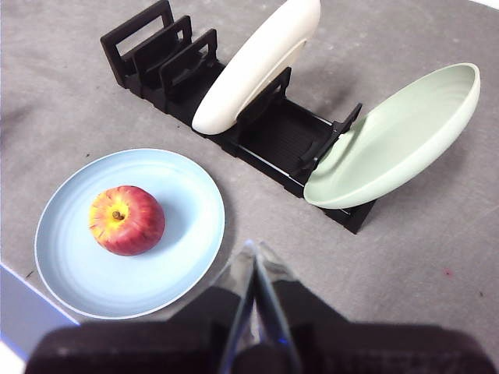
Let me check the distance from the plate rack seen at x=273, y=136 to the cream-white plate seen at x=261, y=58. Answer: They're about 174 mm apart.
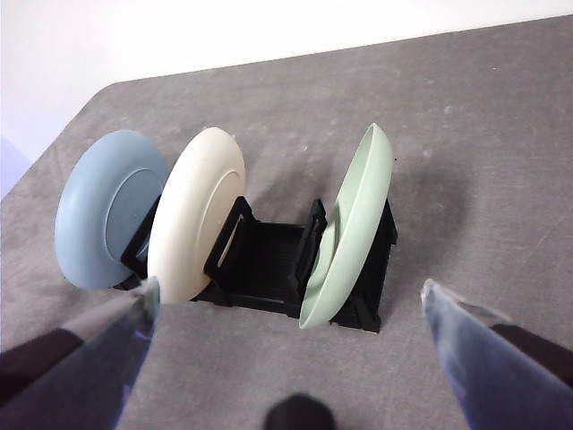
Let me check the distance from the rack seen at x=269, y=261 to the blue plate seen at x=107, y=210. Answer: They're about 191 mm apart.
